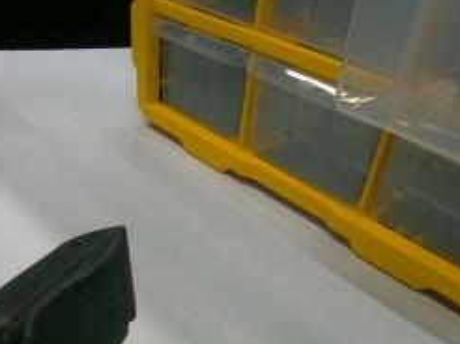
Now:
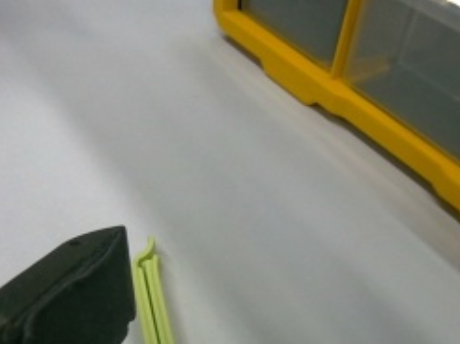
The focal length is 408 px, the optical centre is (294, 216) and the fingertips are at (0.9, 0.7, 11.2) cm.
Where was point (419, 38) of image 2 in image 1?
[308, 117]
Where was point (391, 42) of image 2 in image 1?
[286, 120]
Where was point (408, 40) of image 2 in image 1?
[299, 119]
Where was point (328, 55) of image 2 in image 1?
[235, 132]
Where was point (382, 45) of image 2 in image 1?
[279, 123]
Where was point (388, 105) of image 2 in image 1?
[286, 166]
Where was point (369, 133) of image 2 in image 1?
[273, 188]
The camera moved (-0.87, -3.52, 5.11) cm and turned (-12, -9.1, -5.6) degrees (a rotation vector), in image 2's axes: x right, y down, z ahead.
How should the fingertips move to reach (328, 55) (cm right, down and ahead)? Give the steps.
Match in image 1: (235, 132)
Lens distortion: small
Corrected for the turn = (235, 132) rotated by (12, 9.1, 5.6) degrees = (312, 36)
Disparity in y = 36 - 55 = -19 px
Pixels from centre = 36 - 216 = -180 px
Depth = (focal length × move down - pixels from centre × move ahead) / disparity = (408 × (-3.52) - (-180) × 5.11) / (-19) = (-1436.16 - (-919.8)) / (-19) = -516.36 / (-19) = 27.2 cm
Right of the camera = (x - centre x) × depth / focal length = (328 - 294) × 27.2 / 408 = 2.3 cm
Down from the camera = (y - centre y) × depth / focal length = (55 - 216) × 27.2 / 408 = -10.7 cm
From the fingertips = (right, down, depth) - fingertips = (2.3, -10.7, 27.2) - (0.9, 0.7, 11.2) = (1.4, -11.4, 16.0) cm
Would the fingertips close on that exact spot? no
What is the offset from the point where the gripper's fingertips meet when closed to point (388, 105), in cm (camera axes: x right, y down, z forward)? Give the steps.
Match in image 1: (286, 166)
Lens distortion: small
Corrected for the turn = (286, 166) rotated by (12, 9.1, 5.6) degrees = (362, 77)
Disparity in y = 77 - 105 = -28 px
Pixels from centre = 77 - 216 = -139 px
Depth = (focal length × move down - pixels from centre × move ahead) / disparity = (408 × (-3.52) - (-139) × 5.11) / (-28) = (-1436.16 - (-710.29)) / (-28) = -725.87 / (-28) = 25.9 cm
Right of the camera = (x - centre x) × depth / focal length = (388 - 294) × 25.9 / 408 = 6.0 cm
Down from the camera = (y - centre y) × depth / focal length = (105 - 216) × 25.9 / 408 = -7.0 cm
From the fingertips = (right, down, depth) - fingertips = (6.0, -7.0, 25.9) - (0.9, 0.7, 11.2) = (5.1, -7.7, 14.7) cm
Would the fingertips close on that exact spot? no
